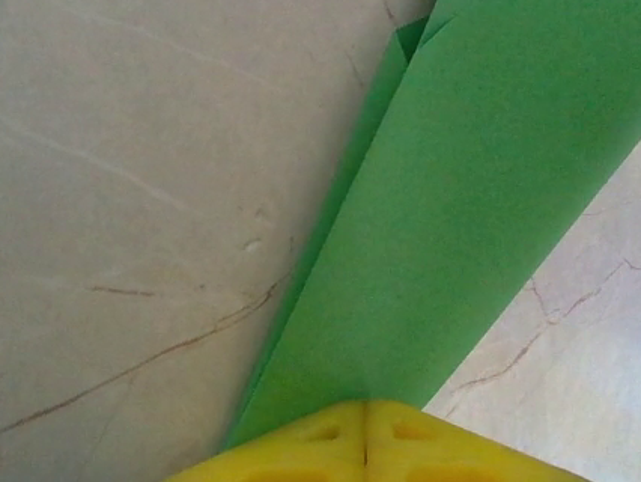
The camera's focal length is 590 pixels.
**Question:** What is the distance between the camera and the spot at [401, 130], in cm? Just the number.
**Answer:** 7.8

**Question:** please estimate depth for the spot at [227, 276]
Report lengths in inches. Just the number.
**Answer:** 2.8

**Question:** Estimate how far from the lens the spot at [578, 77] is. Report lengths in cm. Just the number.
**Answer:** 9.2

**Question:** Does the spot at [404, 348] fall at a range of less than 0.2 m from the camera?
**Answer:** yes

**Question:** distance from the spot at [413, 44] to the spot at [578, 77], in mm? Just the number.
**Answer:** 33

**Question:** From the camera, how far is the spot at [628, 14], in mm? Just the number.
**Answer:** 90

